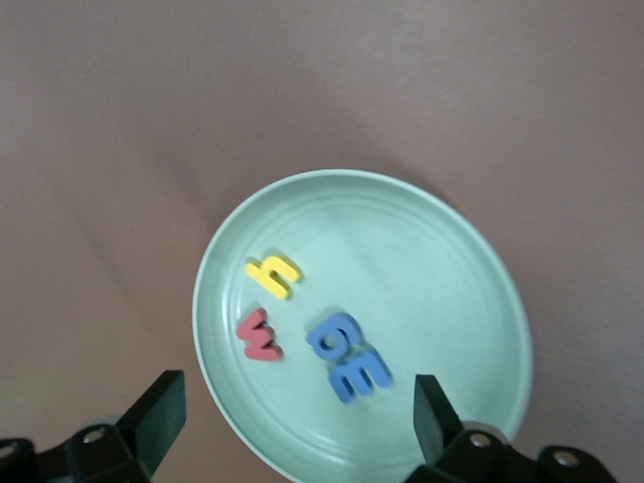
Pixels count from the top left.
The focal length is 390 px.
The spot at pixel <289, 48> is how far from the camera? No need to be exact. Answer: Its depth is about 23 centimeters.
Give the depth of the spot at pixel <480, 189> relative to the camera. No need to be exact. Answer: Estimated at 21 centimeters.
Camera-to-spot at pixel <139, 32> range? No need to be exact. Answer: The spot at pixel <139, 32> sits about 27 centimeters away.
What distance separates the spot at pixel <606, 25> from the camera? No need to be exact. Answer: 18 centimeters from the camera.
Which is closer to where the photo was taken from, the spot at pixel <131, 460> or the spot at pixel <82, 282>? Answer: The spot at pixel <131, 460> is in front.
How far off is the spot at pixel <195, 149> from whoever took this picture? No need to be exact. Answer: Around 27 centimeters.
